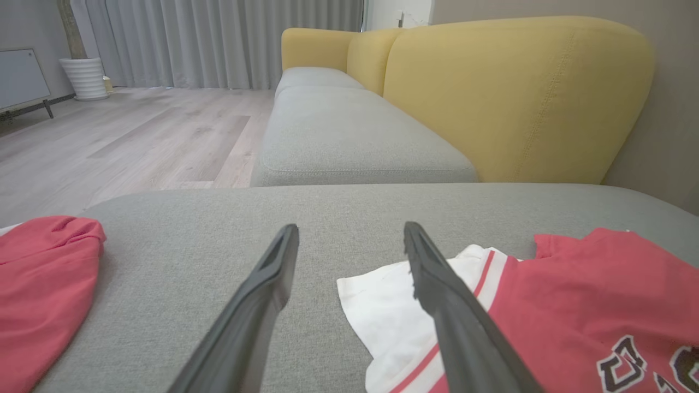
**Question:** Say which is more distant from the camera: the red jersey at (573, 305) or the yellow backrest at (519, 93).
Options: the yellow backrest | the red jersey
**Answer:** the yellow backrest

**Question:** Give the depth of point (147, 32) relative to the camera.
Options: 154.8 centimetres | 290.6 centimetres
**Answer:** 290.6 centimetres

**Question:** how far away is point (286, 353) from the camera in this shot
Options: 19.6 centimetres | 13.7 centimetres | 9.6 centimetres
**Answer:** 19.6 centimetres

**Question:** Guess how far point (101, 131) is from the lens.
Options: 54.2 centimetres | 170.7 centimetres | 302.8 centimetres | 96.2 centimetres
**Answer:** 170.7 centimetres

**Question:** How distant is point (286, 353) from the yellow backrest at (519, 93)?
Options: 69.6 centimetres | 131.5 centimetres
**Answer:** 69.6 centimetres

